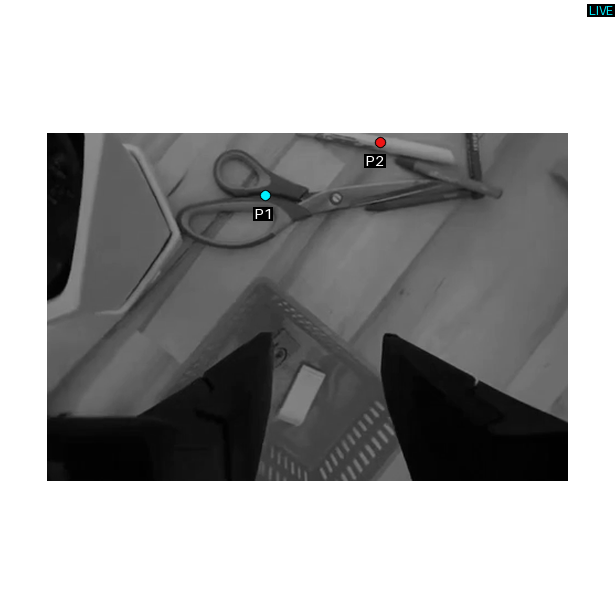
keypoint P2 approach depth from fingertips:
208 millimeters
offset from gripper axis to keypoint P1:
left: 38 millimeters, then up: 31 millimeters
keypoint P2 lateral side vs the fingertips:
right
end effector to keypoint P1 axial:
189 millimeters
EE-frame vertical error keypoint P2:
up: 70 millimeters
